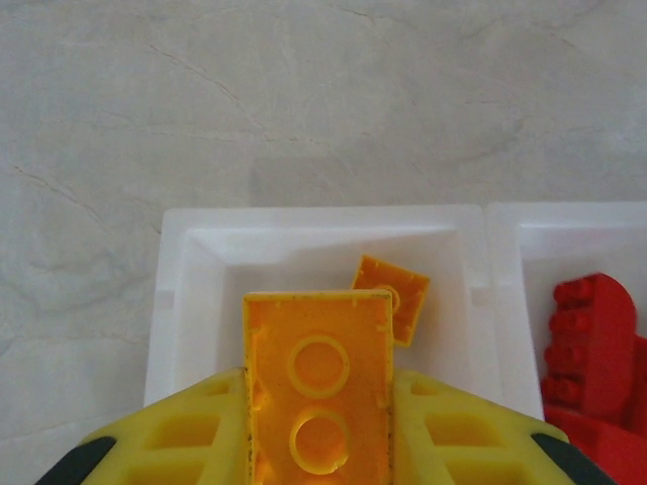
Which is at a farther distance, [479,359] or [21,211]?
[21,211]

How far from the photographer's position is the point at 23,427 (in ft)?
0.68

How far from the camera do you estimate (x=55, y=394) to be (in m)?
0.21

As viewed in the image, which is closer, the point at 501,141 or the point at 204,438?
the point at 204,438

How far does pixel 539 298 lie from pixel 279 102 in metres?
0.19

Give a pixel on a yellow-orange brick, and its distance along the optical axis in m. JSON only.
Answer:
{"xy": [318, 354], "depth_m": 0.081}

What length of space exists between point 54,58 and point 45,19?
3.4 cm

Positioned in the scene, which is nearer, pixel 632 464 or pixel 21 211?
pixel 632 464

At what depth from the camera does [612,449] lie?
136mm

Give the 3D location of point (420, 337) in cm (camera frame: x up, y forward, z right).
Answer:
(-4.9, 20.6, 5.3)

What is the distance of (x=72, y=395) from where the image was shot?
20.9cm

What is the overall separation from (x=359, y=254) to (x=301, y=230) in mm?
37

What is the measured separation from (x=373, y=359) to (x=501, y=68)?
0.24m

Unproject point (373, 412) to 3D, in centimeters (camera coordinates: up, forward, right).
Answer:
(-3.4, 7.9, 1.1)

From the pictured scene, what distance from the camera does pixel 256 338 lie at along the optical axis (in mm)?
82

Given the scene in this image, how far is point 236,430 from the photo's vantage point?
2.55 inches

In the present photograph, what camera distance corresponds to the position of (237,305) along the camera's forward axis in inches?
8.56

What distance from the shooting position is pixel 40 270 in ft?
0.75
